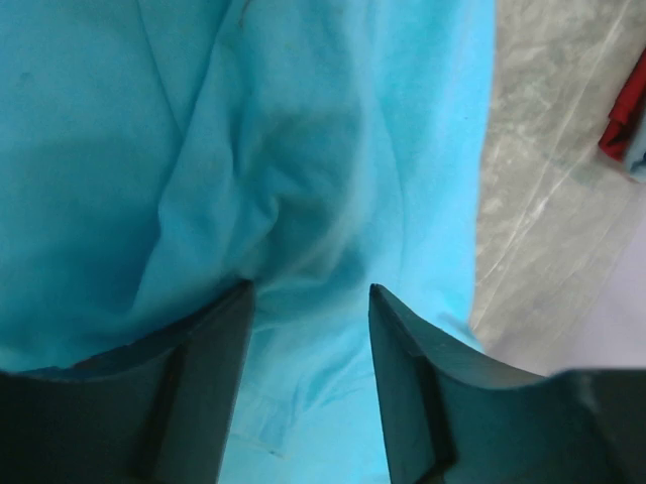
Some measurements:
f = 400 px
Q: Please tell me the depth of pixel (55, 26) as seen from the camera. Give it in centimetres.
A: 8.4
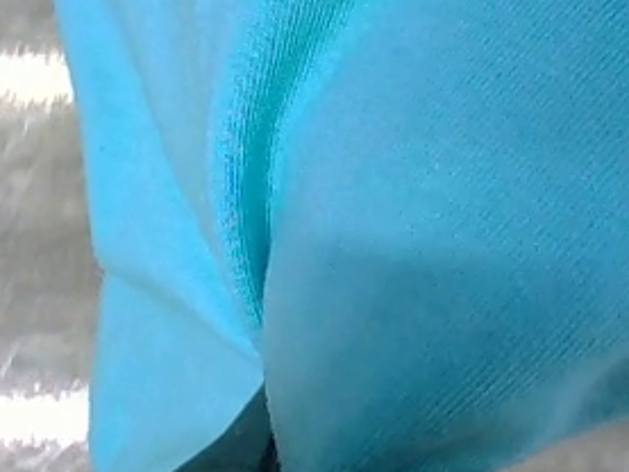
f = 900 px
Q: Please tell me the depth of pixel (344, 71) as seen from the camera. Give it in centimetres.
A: 9.9
